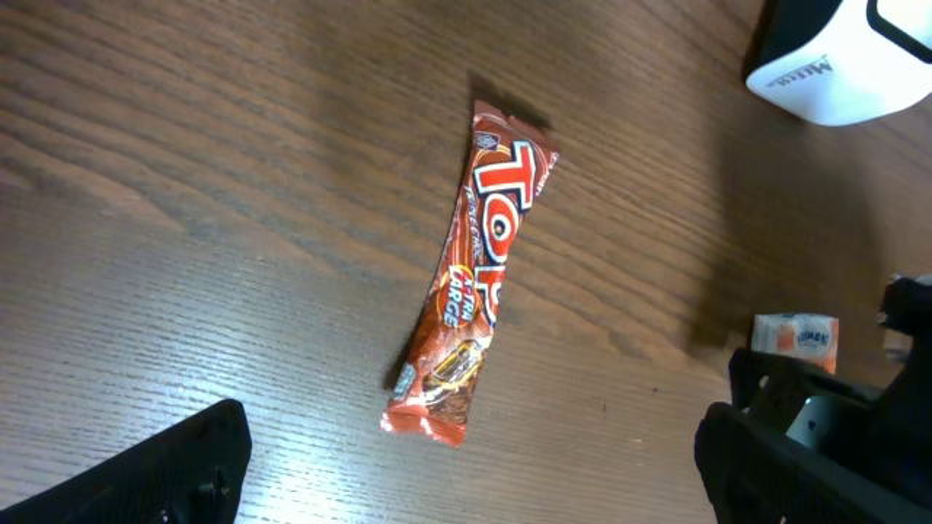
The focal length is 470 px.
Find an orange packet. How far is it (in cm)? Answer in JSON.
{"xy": [513, 157], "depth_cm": 22.4}
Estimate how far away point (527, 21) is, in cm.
25.2
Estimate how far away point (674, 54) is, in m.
0.28
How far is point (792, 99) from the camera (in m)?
0.29
